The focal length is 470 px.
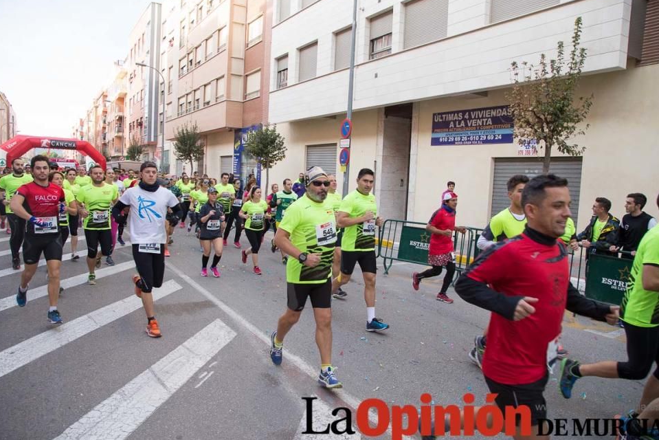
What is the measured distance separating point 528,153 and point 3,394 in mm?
12511

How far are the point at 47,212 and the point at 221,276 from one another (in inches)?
142

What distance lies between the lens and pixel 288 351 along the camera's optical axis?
5.04m

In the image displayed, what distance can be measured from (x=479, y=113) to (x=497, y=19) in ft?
8.57

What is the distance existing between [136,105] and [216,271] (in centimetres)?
5904

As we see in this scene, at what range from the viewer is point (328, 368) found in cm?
413

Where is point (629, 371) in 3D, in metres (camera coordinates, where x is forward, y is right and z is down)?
(3.39, 2.13, 1.08)

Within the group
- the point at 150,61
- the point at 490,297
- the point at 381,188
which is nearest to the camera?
the point at 490,297

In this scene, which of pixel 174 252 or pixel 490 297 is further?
pixel 174 252

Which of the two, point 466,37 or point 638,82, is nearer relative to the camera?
point 638,82

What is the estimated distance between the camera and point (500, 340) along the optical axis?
255 centimetres

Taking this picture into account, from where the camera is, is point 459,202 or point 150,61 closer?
point 459,202

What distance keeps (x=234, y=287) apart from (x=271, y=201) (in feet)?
12.6

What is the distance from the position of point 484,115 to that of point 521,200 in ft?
40.7

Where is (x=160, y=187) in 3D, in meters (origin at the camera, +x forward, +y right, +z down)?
(5.70, -2.05, -0.40)

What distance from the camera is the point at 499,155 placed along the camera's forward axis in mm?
13681

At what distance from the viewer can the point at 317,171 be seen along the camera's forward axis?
4359mm

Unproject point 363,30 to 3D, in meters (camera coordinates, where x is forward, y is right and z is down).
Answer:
(18.08, 1.28, -7.23)

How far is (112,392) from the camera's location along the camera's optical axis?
3952mm

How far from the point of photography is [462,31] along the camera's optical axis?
13836mm

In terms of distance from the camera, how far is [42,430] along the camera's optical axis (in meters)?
3.31

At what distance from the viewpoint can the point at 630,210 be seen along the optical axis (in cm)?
770

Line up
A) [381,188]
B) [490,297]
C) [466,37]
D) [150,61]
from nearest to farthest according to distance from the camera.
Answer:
[490,297]
[466,37]
[381,188]
[150,61]
